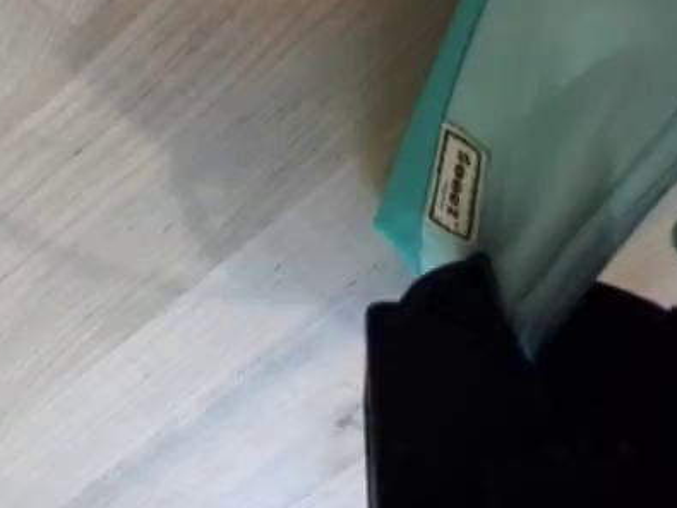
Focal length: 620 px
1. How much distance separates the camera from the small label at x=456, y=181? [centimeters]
Roughly 18.8 cm.
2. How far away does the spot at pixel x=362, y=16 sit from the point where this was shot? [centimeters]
Roughly 21.0 cm.
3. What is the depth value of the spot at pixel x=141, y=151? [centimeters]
Roughly 22.1 cm.
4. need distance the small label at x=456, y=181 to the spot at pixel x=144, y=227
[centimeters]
Roughly 11.9 cm.
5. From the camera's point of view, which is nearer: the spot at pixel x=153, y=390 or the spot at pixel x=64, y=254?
The spot at pixel x=64, y=254.
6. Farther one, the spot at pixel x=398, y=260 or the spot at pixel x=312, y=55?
The spot at pixel x=398, y=260.
